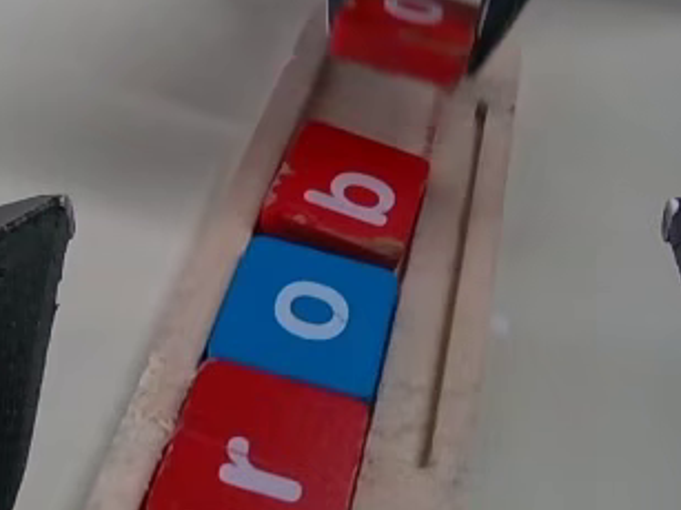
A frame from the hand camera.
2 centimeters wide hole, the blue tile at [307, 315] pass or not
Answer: nope
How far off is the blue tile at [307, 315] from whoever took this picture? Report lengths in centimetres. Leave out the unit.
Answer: 16.8
